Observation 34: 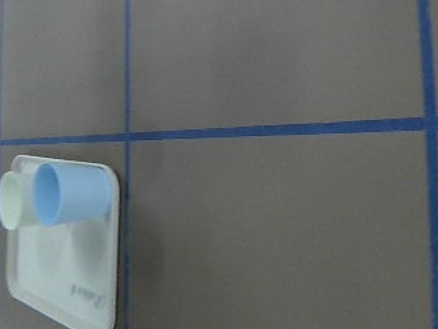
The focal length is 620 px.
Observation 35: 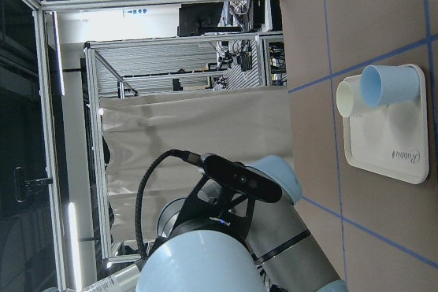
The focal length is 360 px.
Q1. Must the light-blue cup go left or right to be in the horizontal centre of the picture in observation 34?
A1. right

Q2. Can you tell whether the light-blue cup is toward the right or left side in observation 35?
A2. right

